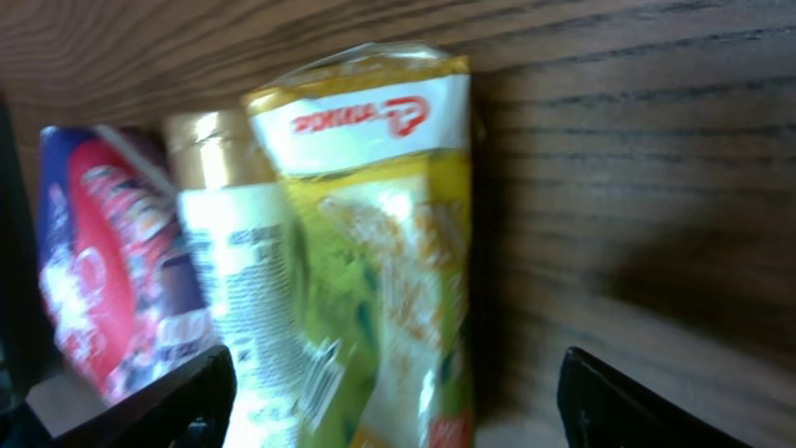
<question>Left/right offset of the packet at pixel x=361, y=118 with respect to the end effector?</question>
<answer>0.7 centimeters to the left</answer>
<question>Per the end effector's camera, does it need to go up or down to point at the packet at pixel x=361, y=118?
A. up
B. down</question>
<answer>A</answer>
